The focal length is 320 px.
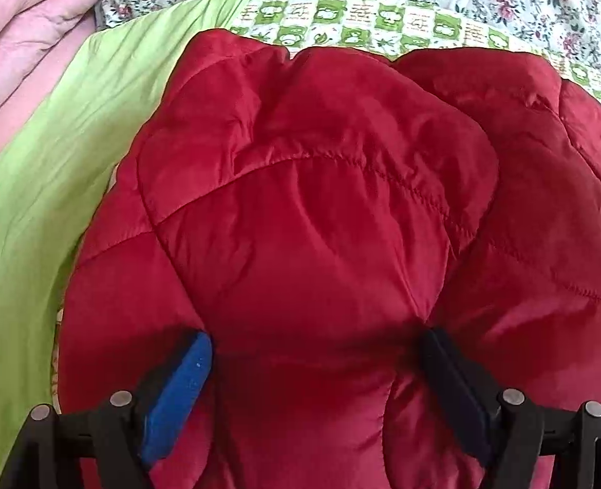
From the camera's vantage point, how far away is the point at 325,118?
0.453ft

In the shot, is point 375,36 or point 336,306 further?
point 375,36

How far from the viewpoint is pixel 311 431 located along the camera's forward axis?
0.083 metres

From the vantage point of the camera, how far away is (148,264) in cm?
11.4

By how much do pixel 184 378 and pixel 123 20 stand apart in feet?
1.943

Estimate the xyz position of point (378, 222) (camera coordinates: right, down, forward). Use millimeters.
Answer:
(27, -8, 109)

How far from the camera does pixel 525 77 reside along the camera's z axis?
15.1 cm

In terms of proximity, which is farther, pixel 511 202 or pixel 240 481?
pixel 511 202

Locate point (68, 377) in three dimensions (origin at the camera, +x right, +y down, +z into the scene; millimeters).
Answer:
(-93, 52, 92)

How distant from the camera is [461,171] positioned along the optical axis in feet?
0.388

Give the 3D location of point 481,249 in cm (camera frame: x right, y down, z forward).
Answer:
(6.7, 0.2, 10.4)

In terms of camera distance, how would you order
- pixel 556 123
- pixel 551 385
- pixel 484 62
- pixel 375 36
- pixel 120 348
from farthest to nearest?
pixel 375 36 > pixel 484 62 > pixel 556 123 > pixel 120 348 > pixel 551 385

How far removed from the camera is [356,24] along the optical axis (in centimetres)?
33.4

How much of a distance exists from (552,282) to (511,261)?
0.064ft

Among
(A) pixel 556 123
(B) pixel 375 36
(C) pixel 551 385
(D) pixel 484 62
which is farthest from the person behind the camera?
(B) pixel 375 36

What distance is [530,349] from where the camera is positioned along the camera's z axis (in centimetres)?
8.2

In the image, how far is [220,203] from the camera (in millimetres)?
122

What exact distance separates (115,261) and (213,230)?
4.7cm

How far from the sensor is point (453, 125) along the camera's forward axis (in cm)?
13.5

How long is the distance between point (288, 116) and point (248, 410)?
0.413 ft

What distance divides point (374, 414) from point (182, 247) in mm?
90

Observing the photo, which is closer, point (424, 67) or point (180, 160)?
point (180, 160)

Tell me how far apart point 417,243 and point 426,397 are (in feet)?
0.172
